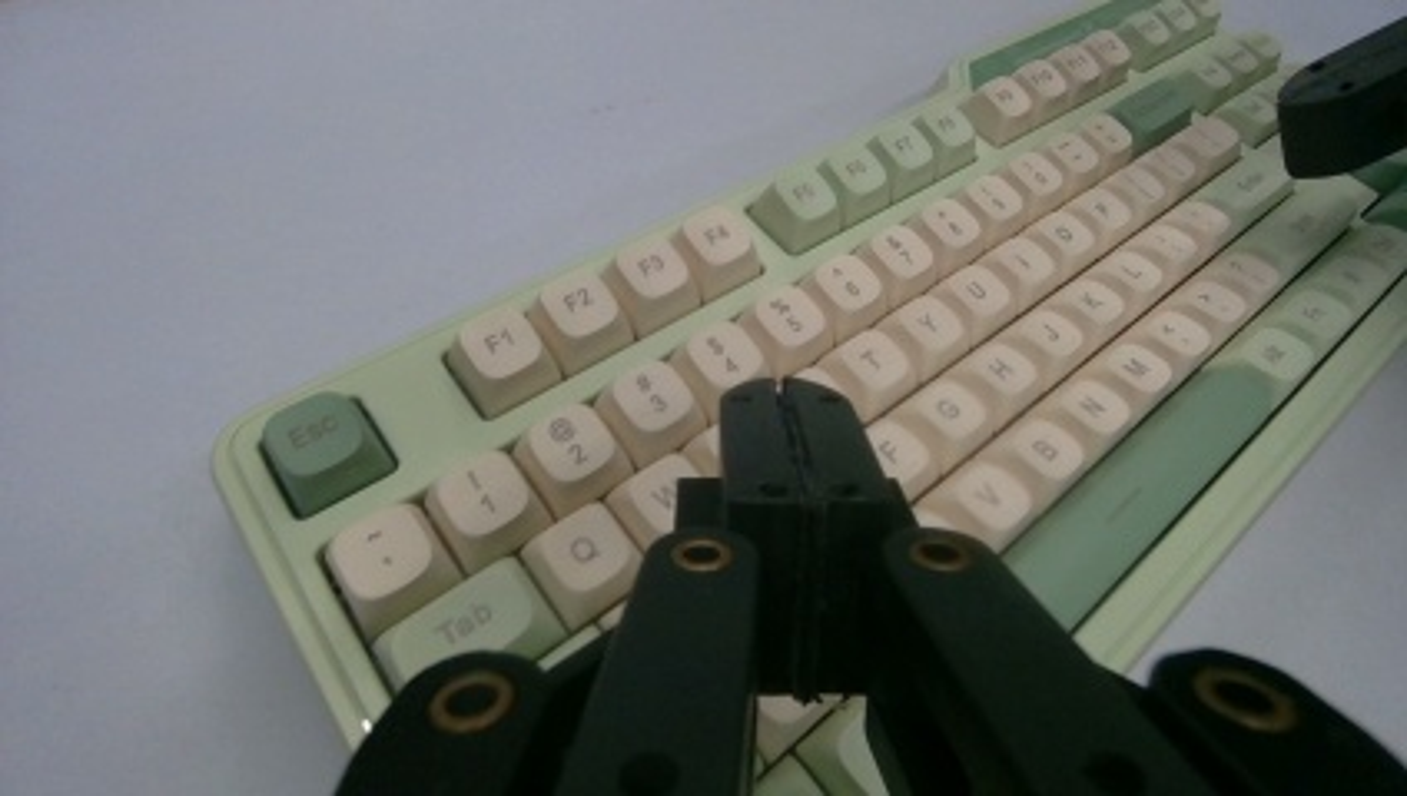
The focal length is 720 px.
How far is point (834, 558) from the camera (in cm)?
7.6
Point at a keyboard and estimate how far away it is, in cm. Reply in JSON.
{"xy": [1093, 306], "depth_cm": 17.9}
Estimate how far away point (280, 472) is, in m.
0.129
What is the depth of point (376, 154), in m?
0.237
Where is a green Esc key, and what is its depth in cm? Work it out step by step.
Location: (323, 446)
Endpoints: (298, 401), (347, 491)
Apparent size = sqrt((347 - 298)**2 + (491 - 401)**2) = 102 px
True size ~ 1.9 cm
Depth = focal length * true size / apparent size = 720 * 1.9 / 102 = 13.4 cm
